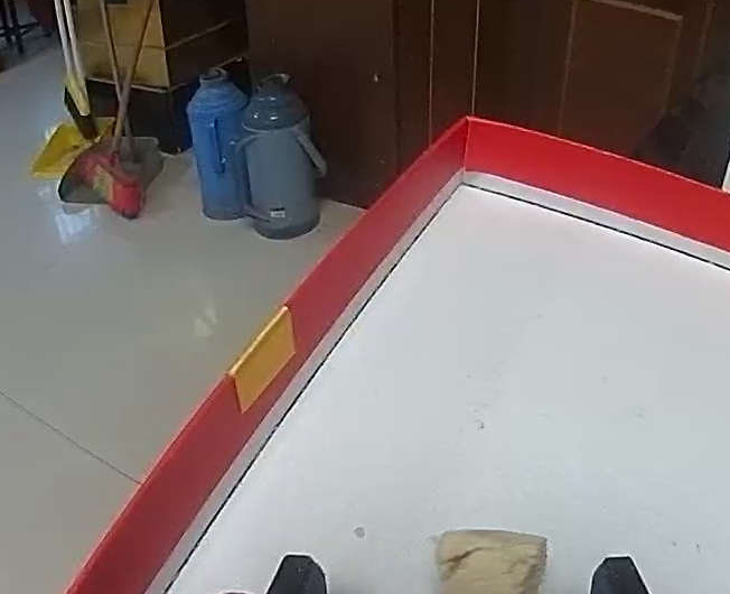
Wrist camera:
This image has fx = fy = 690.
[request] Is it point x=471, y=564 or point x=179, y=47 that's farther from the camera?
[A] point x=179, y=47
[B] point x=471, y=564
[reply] [A]
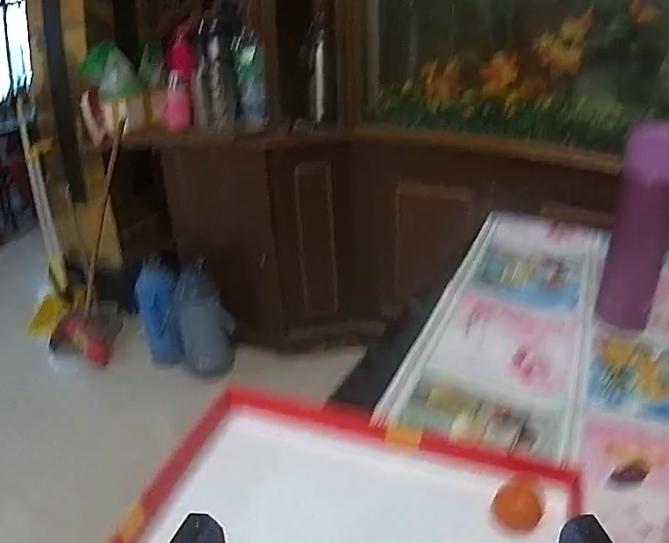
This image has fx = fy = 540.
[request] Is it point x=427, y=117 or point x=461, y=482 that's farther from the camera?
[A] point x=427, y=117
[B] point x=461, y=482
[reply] [A]
